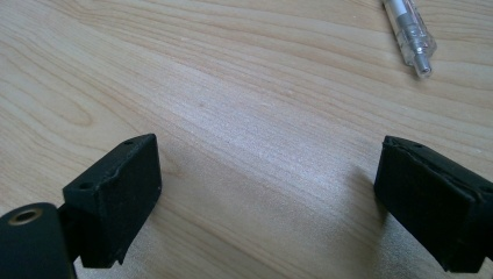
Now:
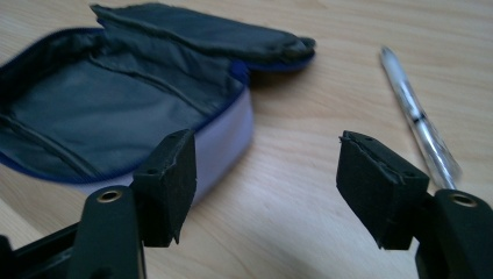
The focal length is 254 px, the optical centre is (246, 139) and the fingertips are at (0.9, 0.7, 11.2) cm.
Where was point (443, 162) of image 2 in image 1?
[416, 34]
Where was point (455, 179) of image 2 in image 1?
[428, 55]
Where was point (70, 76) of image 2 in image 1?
out of view
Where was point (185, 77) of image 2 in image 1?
out of view
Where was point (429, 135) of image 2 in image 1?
[402, 4]
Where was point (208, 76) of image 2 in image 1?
out of view
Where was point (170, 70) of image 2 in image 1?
out of view
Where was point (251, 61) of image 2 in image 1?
out of view
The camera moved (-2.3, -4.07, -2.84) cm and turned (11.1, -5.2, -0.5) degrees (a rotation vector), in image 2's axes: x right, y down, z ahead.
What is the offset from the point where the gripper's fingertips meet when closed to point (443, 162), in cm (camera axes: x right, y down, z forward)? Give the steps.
Match in image 1: (416, 34)
Lens distortion: small
Without the rotation = (416, 34) rotated by (-11.1, 5.2, 0.5) degrees = (441, 85)
Parallax in y = 85 - 162 = -77 px
Pixels from centre = 85 - 139 = -54 px
Depth = (focal length × move down - pixels from centre × move ahead) / parallax = (254 × (-4.07) - (-54) × (-2.84)) / (-77) = (-1033.78 - 153.36) / (-77) = -1187.14 / (-77) = 15.4 cm
Right of the camera ≈ 12.2 cm
Down from the camera ≈ 1.4 cm
Offset = (right, down, depth) - fingertips = (12.2, 1.4, 15.4) - (0.9, 0.7, 11.2) = (11.3, 0.7, 4.2) cm
Between the fingers? no
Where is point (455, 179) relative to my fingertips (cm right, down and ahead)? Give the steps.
Match in image 1: (428, 55)
Lens distortion: small
Without the rotation = (428, 55) rotated by (-11.1, 5.2, 0.5) degrees = (457, 105)
Parallax in y = 105 - 179 = -74 px
Pixels from centre = 105 - 139 = -34 px
Depth = (focal length × move down - pixels from centre × move ahead) / parallax = (254 × (-4.07) - (-34) × (-2.84)) / (-74) = (-1033.78 - 96.56) / (-74) = -1130.34 / (-74) = 15.3 cm
Right of the camera ≈ 12.8 cm
Down from the camera ≈ 2.5 cm
Offset = (right, down, depth) - fingertips = (12.8, 2.5, 15.3) - (0.9, 0.7, 11.2) = (11.9, 1.8, 4.1) cm
Between the fingers? no
